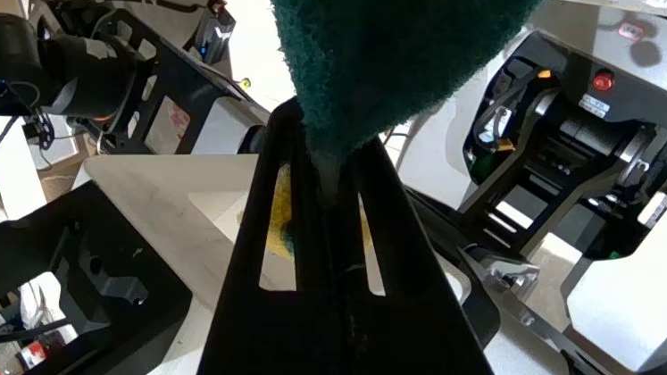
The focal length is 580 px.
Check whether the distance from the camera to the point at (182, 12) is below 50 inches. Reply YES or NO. NO
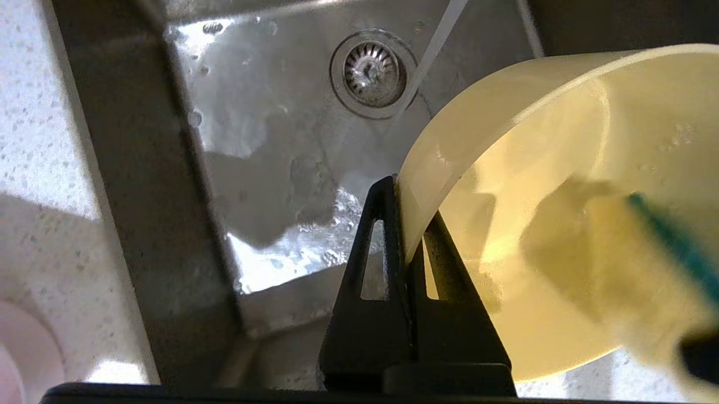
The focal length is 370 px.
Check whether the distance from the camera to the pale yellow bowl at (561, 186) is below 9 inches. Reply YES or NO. YES
